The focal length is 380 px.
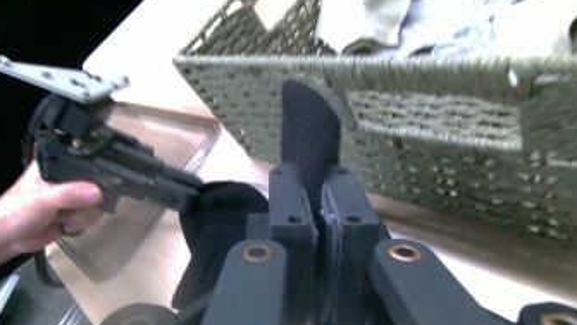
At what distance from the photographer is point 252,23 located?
318mm

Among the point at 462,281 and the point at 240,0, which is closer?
the point at 462,281

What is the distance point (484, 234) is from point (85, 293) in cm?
34.3

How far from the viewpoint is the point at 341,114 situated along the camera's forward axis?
207mm

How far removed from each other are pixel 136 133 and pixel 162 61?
0.551ft

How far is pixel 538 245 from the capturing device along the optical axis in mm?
198

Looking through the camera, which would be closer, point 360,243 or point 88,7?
point 360,243

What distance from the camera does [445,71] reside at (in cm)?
14.5

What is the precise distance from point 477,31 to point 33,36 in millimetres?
1324

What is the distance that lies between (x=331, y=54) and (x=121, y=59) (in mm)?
358

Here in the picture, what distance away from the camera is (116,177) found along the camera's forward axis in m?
0.298

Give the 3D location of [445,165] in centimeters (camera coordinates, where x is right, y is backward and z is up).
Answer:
(7.9, -19.2, -0.2)

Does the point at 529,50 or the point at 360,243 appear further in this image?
the point at 529,50

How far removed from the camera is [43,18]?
117.1 cm

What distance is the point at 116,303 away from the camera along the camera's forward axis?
0.319m

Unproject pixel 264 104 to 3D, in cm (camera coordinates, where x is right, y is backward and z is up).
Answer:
(-1.6, -24.9, 3.9)

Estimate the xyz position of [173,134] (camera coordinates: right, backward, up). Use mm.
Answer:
(-139, -446, 33)

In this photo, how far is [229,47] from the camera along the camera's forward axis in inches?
12.14

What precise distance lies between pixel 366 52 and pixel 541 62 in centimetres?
22.2

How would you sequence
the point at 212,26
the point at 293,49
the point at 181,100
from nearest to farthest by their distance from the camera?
the point at 212,26 < the point at 293,49 < the point at 181,100

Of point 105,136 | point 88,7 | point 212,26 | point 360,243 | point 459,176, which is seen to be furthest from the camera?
point 88,7

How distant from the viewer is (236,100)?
0.879ft

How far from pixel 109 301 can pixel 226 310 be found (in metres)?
0.325
